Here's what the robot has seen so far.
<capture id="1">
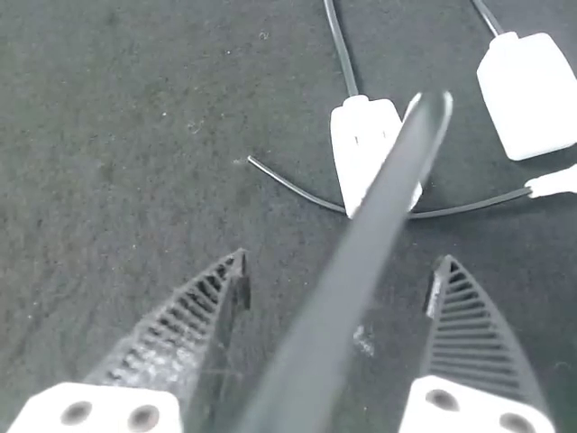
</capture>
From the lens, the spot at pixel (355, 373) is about 17.0 cm away.
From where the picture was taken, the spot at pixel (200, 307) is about 10.3 cm away.
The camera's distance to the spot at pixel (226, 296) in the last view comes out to 10.9 cm.
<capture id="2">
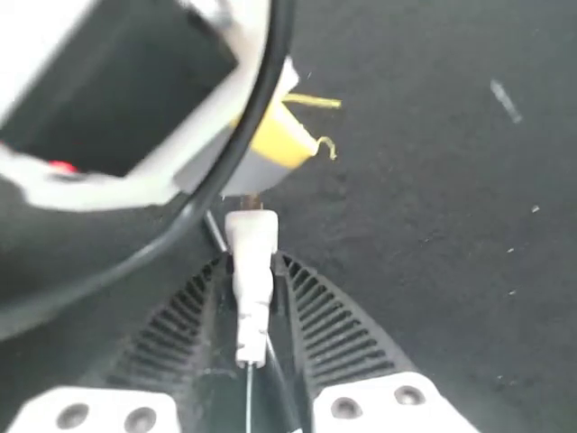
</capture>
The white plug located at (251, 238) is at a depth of 11.2 cm.
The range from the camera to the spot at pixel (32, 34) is 5.0 cm.
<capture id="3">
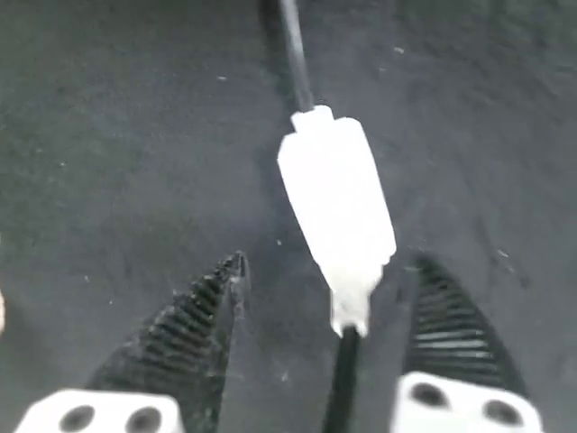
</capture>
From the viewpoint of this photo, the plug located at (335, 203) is 14.2 cm away.
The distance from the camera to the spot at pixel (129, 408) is 7.3 cm.
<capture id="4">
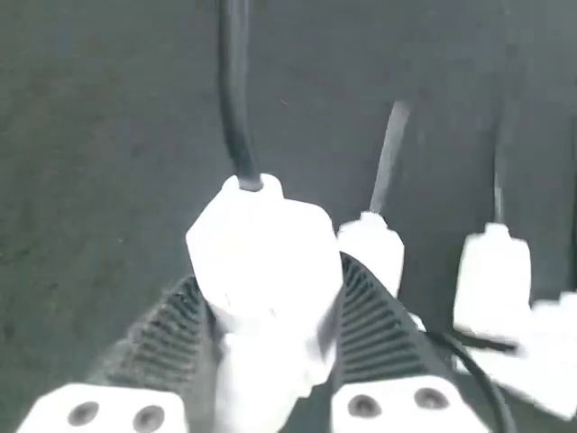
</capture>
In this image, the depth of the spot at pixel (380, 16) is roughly 23.9 cm.
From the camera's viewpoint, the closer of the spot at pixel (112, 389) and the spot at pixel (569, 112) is the spot at pixel (112, 389).
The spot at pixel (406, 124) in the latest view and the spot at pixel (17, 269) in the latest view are 21.1 cm apart.
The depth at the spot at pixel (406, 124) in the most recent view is 23.4 cm.
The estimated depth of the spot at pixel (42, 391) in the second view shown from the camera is 14.3 cm.
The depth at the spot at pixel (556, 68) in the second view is 31.9 cm.
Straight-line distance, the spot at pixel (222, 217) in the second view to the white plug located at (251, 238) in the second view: 7.8 cm.
